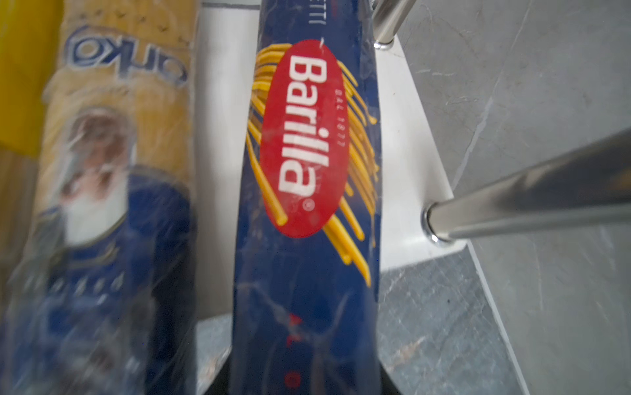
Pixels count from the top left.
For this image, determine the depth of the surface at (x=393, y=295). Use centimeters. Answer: Looks like 20.6 cm.
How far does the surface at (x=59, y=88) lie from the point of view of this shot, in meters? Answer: Looks like 0.098 m.
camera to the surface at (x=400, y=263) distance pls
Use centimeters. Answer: Around 14.6 cm.
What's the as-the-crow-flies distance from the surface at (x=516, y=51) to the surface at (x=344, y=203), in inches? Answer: Roughly 11.3 in.
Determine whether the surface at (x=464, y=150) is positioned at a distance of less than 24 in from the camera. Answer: yep
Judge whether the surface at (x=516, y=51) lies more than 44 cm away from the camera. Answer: nope
